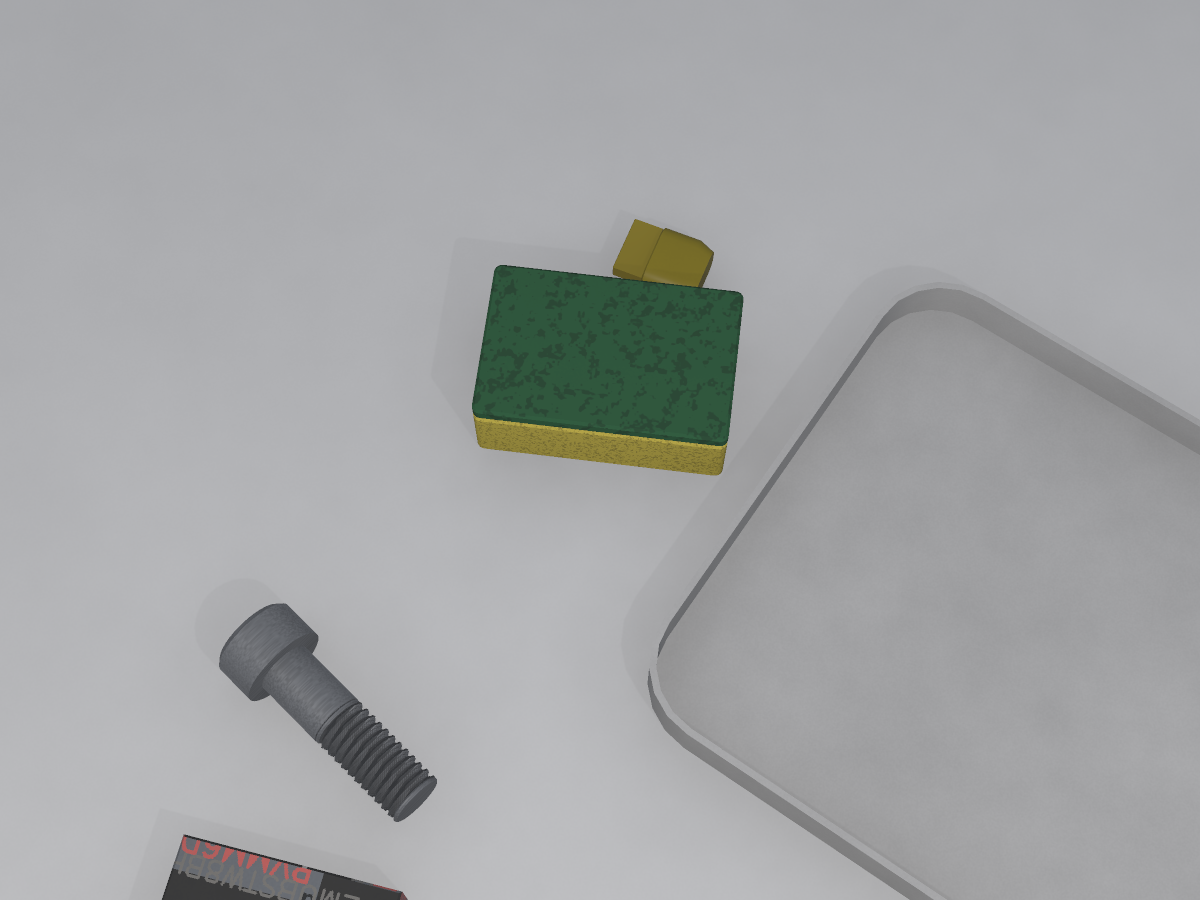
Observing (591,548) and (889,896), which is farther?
(591,548)

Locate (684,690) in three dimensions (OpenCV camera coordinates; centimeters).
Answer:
(2.9, 8.2, 61.8)

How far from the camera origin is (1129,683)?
0.619 m

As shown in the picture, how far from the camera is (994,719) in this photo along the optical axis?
2.016ft

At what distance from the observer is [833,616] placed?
628 millimetres

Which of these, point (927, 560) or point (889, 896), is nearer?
point (889, 896)

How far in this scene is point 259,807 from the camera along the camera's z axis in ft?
1.988

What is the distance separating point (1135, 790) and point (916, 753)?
74 millimetres

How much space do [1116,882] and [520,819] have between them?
0.649ft

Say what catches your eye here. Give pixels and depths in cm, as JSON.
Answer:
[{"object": "sponge", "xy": [607, 370], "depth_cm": 62.7}, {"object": "plug", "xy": [663, 256], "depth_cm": 66.6}]

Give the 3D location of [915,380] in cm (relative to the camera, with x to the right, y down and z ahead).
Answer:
(11.5, -2.5, 66.1)

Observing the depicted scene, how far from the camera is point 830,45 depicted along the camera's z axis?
0.718m

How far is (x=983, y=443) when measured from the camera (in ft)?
2.139

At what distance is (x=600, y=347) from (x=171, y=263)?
0.569ft

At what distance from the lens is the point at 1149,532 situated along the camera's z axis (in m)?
0.639

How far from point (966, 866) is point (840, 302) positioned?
8.30 inches

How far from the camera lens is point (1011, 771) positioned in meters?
0.608
